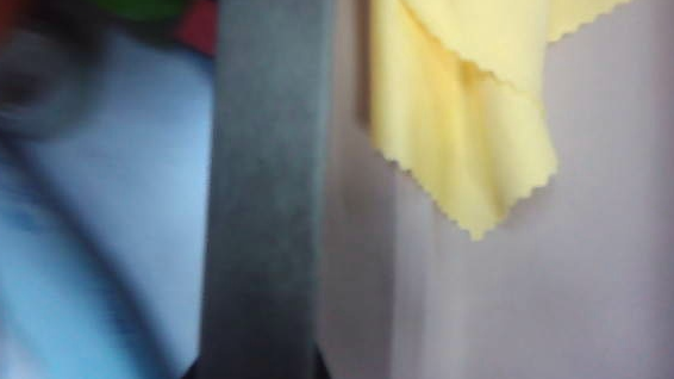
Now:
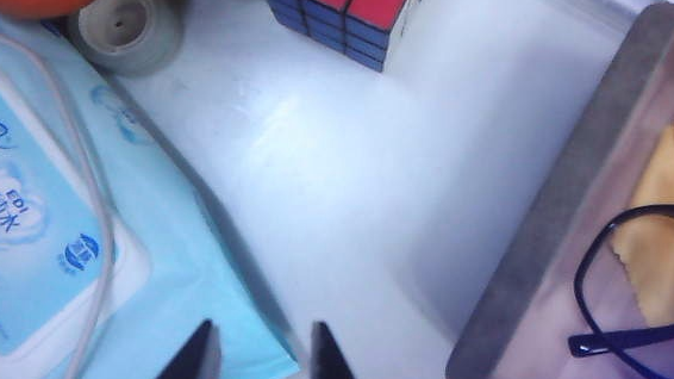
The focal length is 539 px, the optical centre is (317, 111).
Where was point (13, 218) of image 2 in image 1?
out of view
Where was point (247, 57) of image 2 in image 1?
[173, 119]
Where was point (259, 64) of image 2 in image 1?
[186, 127]
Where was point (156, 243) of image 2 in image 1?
[51, 355]
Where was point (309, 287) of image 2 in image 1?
out of view
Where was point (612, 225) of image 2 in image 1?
hidden
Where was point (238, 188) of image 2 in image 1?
[160, 273]
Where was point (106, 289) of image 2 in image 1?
out of view
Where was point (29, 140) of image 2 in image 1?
out of view
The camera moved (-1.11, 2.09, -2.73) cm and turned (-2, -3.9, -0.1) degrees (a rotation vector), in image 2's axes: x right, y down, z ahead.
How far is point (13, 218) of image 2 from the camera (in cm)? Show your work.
Same point in image 1: out of view, so can't triangulate
Depth by eye ≈ 21.3 cm
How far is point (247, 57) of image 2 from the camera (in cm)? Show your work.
Same point in image 1: (173, 119)
Lens distortion: small
Corrected for the turn = (173, 119) rotated by (2, 3.9, 0.1) degrees = (212, 100)
Parallax in y = 100 − 57 = 43 px
Pixels from centre = 100 − 111 = -11 px
Depth = (focal length × move down − pixels from centre × move ahead) / parallax = (539 × 2.09 − (-11) × (-2.73)) / 43 = (1126.51 − 30.03) / 43 = 1096.48 / 43 = 25.5 cm
